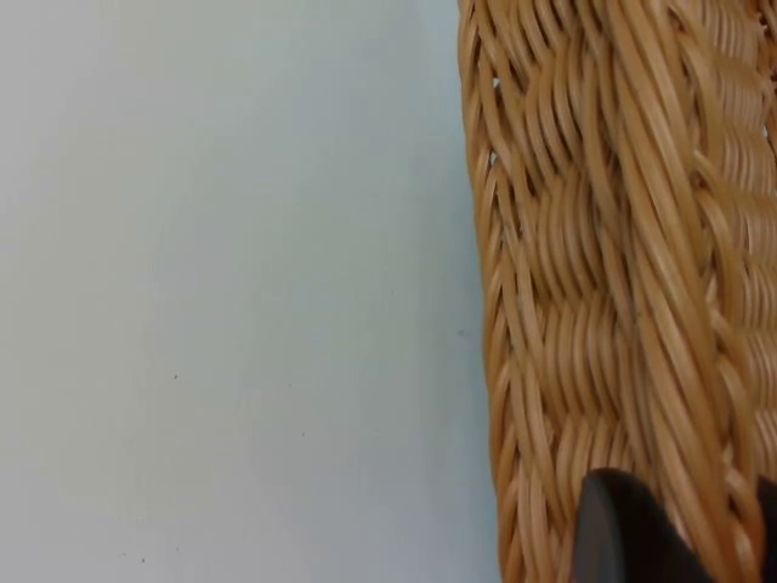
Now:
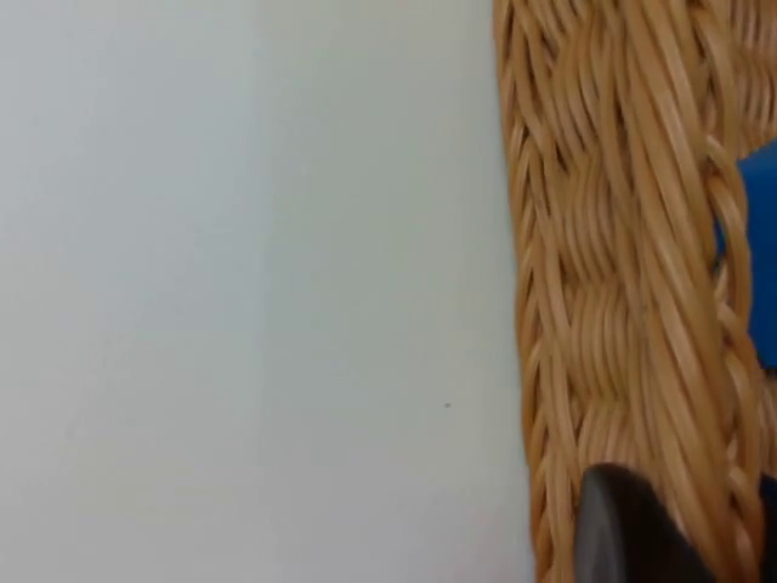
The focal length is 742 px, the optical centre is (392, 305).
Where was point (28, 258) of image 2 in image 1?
out of view
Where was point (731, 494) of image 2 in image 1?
on the gripper
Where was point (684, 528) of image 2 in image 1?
on the gripper
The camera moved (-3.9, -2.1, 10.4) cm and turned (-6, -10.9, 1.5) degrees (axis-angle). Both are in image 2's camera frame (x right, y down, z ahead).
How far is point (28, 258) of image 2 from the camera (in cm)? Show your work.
In image 1: out of view, so can't triangulate
Estimated depth ≈ 14.0 cm
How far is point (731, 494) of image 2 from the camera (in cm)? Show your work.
In image 1: it moves with the camera, so can't triangulate
Estimated depth ≈ 11.0 cm
